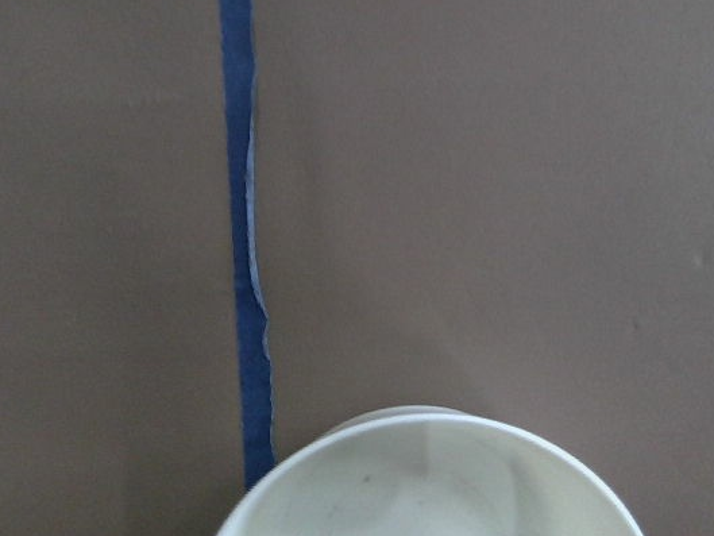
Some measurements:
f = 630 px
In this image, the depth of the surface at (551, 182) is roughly 20.8 cm.
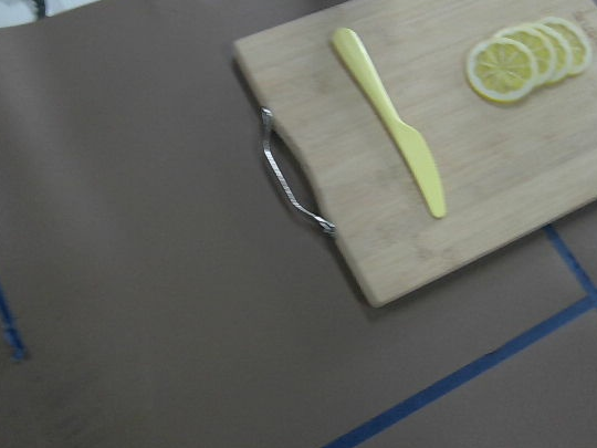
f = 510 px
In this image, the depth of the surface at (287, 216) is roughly 40.1 cm.
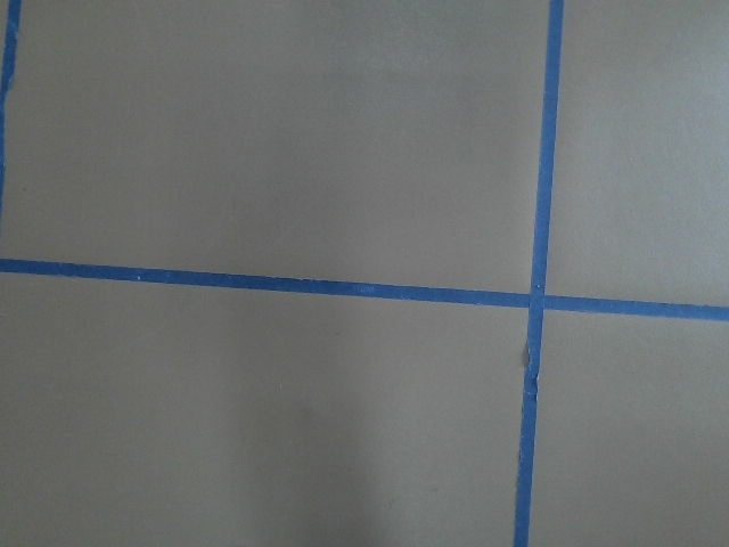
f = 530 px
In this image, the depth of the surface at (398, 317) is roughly 37.7 cm.
